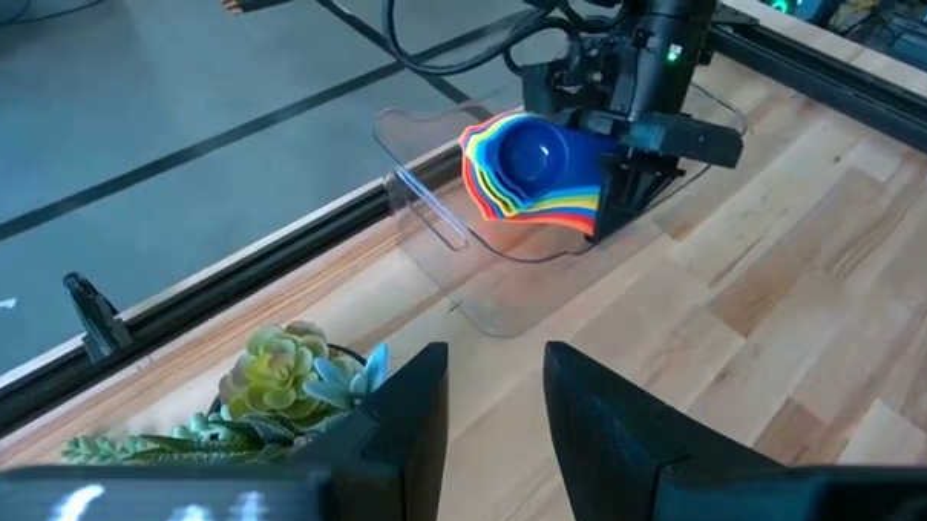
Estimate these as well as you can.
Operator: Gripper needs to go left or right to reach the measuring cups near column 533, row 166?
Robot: right
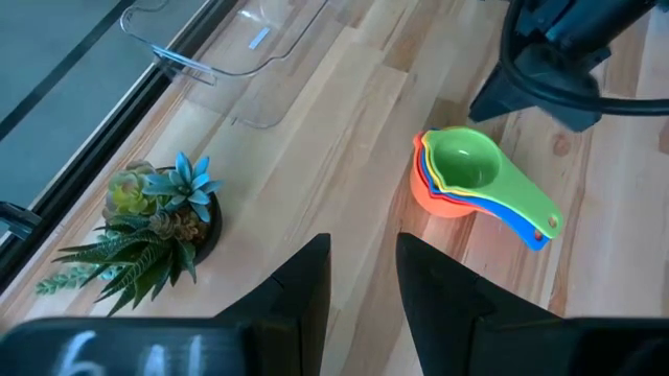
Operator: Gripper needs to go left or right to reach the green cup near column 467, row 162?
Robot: right
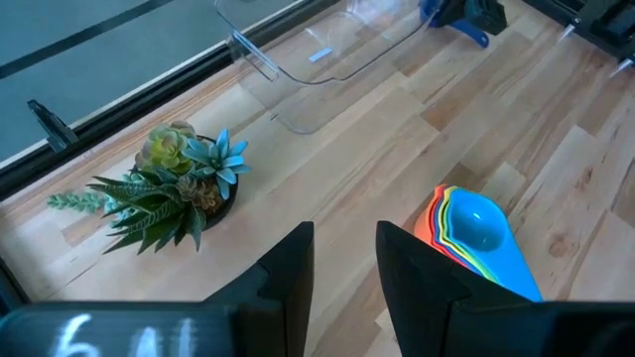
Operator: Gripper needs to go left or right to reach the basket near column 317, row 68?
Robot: left
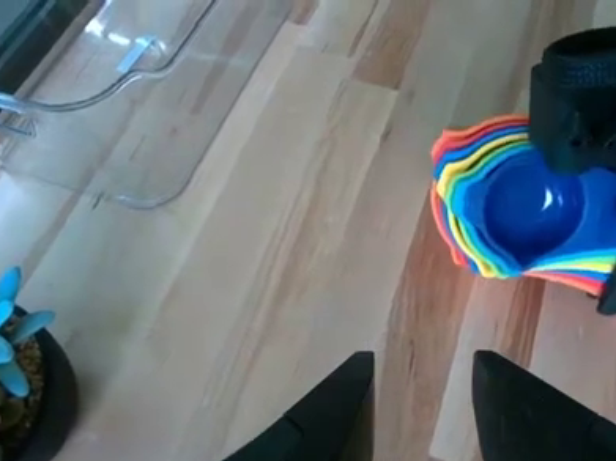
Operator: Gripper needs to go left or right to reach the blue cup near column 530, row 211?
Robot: right
